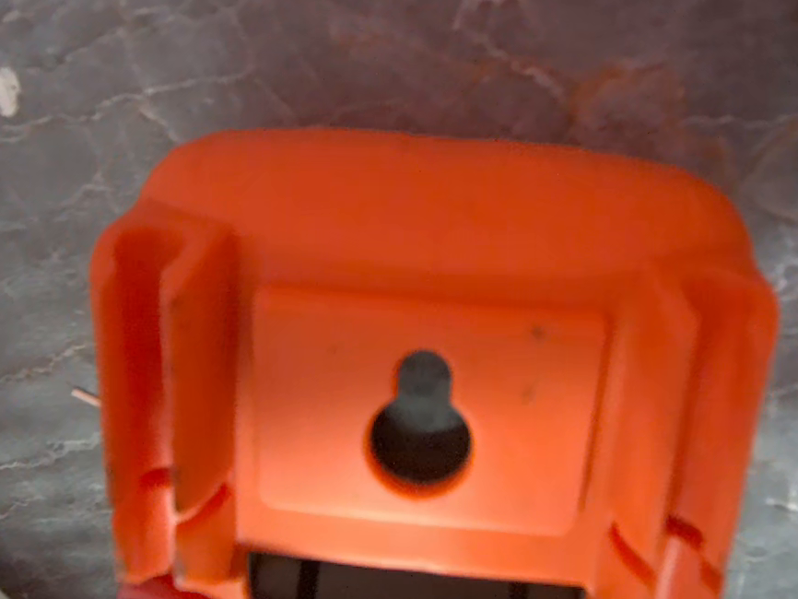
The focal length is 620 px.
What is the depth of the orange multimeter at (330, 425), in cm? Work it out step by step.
Physical size ≈ 6.8 cm
Edges: (101, 383), (739, 500)
Apparent size = √((739 - 101)² + (500 - 383)²) = 649 px
Depth = focal length × physical size / apparent size = 620 × 6.8 / 649 = 6.5 cm
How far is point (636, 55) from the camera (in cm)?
8.8
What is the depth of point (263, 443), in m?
0.070
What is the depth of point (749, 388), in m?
0.062
